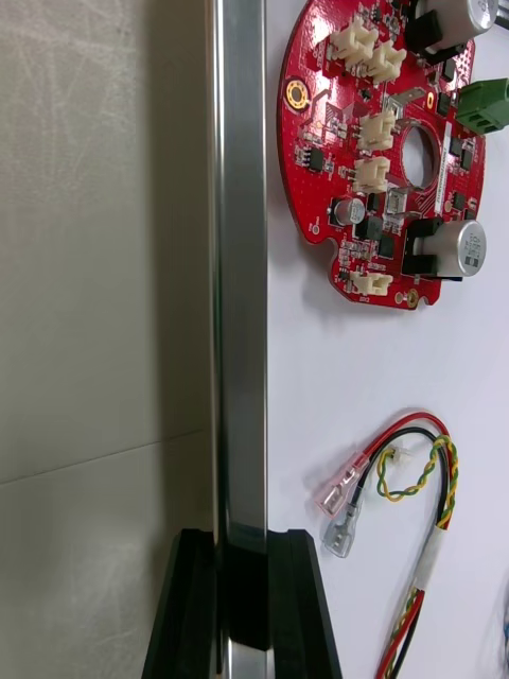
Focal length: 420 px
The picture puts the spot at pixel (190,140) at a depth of 0.10 m.
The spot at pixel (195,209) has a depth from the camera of 0.10 m.
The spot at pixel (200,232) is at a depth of 0.10 m.
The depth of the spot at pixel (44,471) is 0.09 m.
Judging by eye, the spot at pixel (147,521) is 0.11 m from the camera.
